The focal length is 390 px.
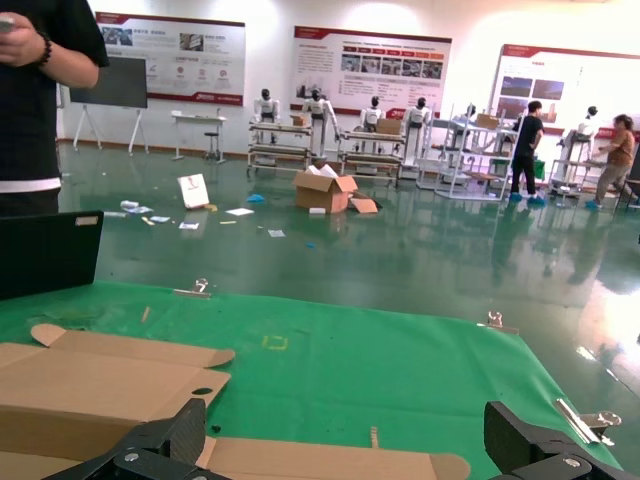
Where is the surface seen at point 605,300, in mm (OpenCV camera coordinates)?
(2022, 413, 2765)

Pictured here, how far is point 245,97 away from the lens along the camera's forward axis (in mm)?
6062

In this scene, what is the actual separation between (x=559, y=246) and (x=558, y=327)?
1837mm

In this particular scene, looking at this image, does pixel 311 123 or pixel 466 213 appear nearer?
pixel 466 213

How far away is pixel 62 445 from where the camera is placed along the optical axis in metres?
0.39

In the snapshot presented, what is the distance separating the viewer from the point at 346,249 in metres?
3.47

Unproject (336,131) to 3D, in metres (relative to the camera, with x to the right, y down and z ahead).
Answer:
(0.213, -1.648, 5.811)

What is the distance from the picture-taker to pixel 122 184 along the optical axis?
496.9 centimetres

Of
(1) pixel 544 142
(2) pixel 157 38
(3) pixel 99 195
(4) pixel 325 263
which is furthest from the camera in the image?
(2) pixel 157 38

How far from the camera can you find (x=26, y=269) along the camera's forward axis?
2.166 feet

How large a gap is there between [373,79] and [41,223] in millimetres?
5694

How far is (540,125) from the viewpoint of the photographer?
188.59 inches

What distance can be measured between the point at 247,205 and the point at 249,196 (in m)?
0.43

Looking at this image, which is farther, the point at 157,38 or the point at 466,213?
the point at 157,38

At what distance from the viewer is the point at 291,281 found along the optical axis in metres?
2.78

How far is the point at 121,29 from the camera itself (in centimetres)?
596.6

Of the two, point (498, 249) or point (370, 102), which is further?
point (370, 102)

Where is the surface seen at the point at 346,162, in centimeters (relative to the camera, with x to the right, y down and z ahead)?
(38.1, -125.4, 614.3)

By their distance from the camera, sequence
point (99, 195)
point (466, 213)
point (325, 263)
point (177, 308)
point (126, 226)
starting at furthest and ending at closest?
point (466, 213)
point (99, 195)
point (126, 226)
point (325, 263)
point (177, 308)

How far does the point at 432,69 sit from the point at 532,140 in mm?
1694

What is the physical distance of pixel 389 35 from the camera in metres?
5.46

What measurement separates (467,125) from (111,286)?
5.01m

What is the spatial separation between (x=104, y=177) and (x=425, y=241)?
426.4cm
